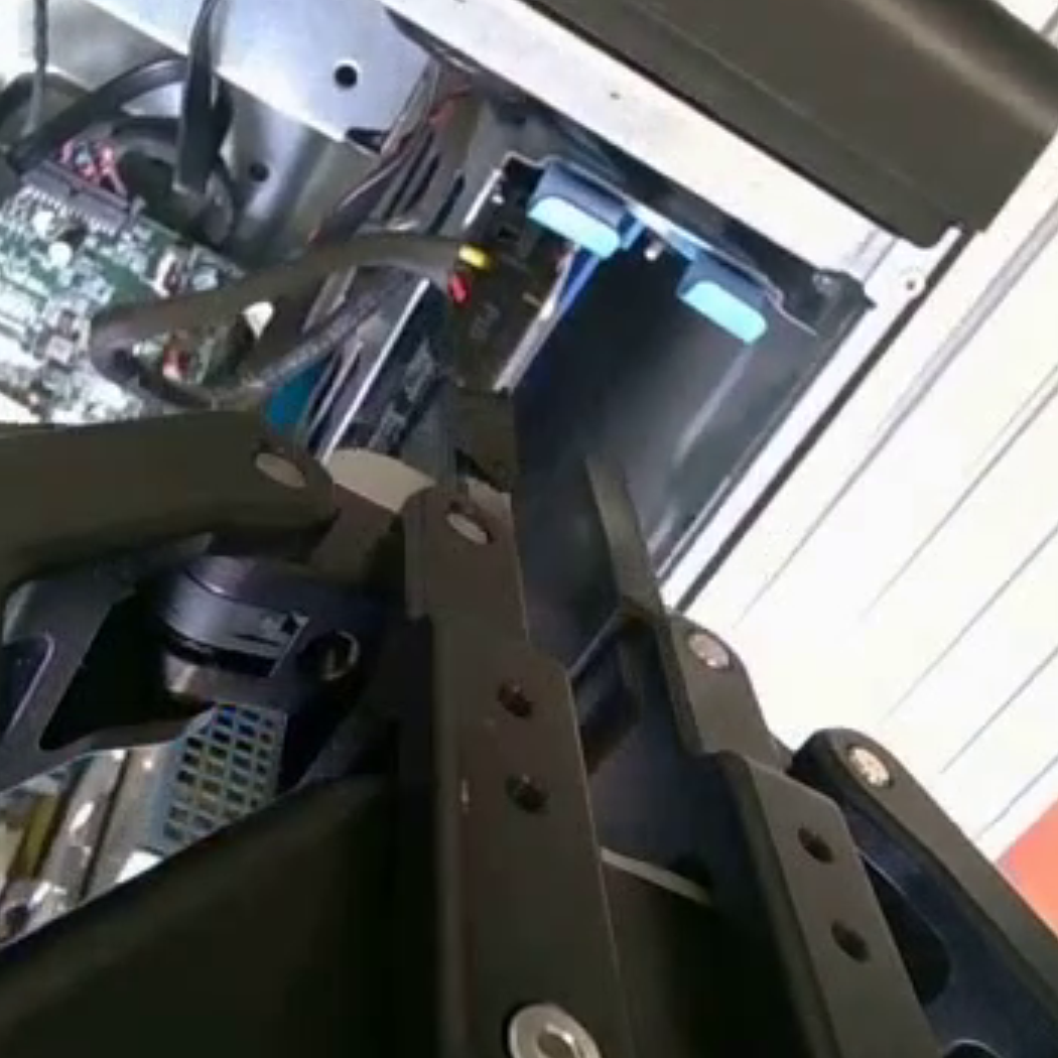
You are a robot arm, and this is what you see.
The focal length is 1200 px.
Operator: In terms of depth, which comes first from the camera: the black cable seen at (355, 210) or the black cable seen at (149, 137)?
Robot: The black cable seen at (355, 210).
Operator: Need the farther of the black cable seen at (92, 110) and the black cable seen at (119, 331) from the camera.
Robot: The black cable seen at (92, 110).
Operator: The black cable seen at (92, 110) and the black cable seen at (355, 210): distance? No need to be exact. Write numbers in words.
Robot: Ten centimetres.
